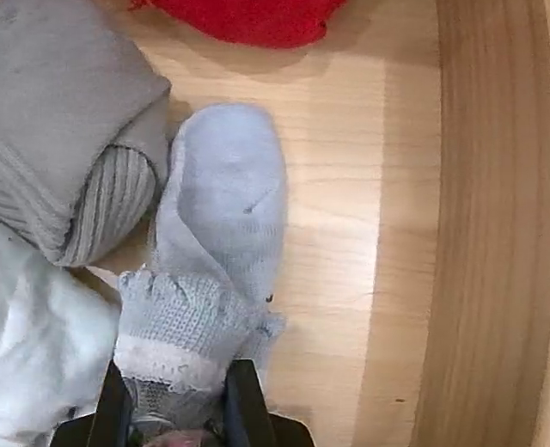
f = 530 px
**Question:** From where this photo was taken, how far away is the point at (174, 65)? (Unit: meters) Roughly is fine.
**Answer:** 0.16 m

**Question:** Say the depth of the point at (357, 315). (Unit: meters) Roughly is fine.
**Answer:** 0.16 m

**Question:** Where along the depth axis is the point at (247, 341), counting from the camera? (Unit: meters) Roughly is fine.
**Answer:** 0.14 m

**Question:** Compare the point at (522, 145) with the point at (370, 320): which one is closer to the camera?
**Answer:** The point at (522, 145)

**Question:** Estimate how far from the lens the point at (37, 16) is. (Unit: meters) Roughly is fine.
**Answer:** 0.13 m

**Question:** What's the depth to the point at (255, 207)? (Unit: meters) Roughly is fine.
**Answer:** 0.15 m

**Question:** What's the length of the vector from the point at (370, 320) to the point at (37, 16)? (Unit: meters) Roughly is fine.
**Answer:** 0.14 m

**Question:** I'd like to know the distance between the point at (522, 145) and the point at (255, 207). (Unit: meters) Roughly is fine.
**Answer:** 0.08 m

